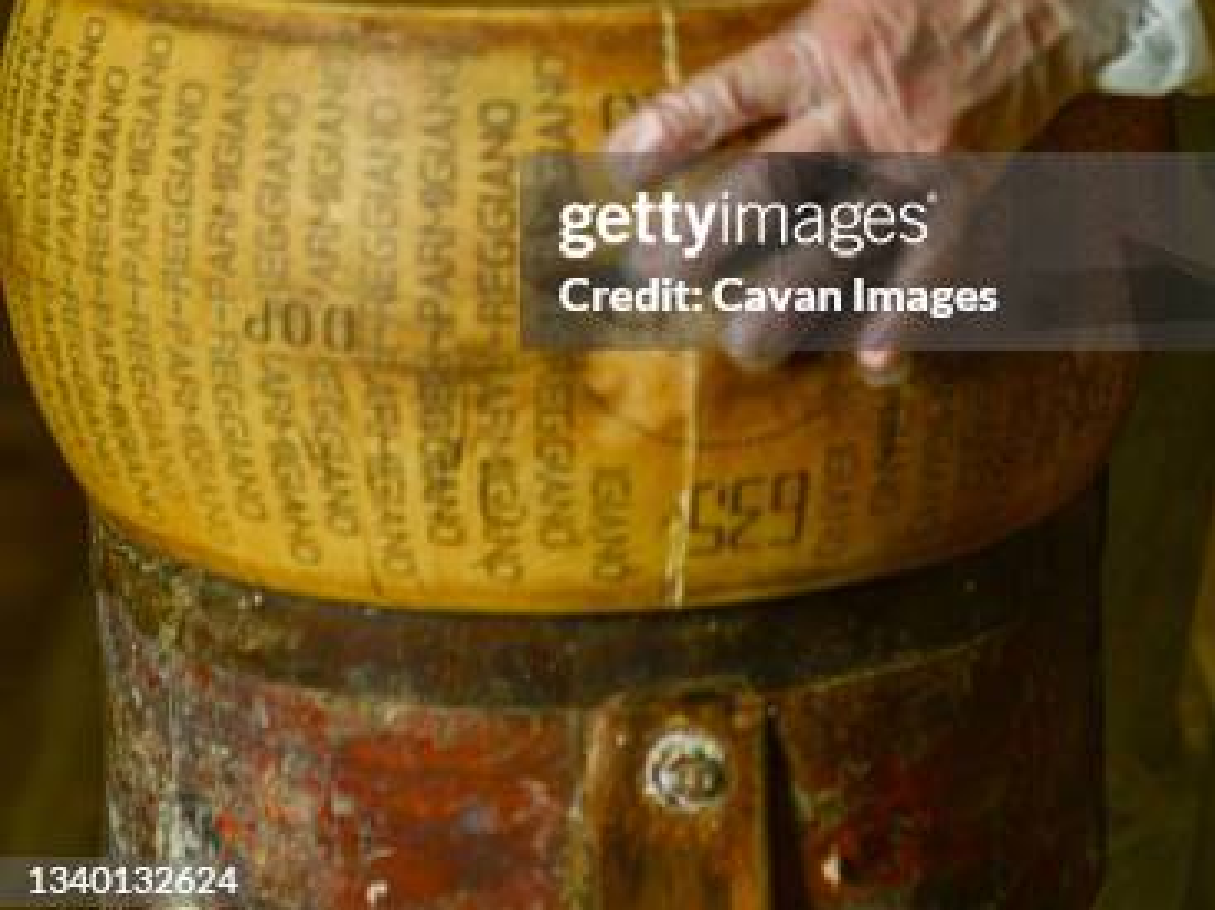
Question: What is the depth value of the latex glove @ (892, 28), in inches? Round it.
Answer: It's about 67 inches away.

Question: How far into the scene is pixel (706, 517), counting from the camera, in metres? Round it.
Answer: About 1.70 metres from the camera.

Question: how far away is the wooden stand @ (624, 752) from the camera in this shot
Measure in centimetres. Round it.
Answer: 171 centimetres.

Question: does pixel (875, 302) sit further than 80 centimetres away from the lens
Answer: yes

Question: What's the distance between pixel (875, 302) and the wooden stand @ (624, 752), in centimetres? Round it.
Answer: 19 centimetres or so.

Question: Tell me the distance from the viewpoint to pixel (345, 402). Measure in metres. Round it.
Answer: I'd say 1.69 metres.

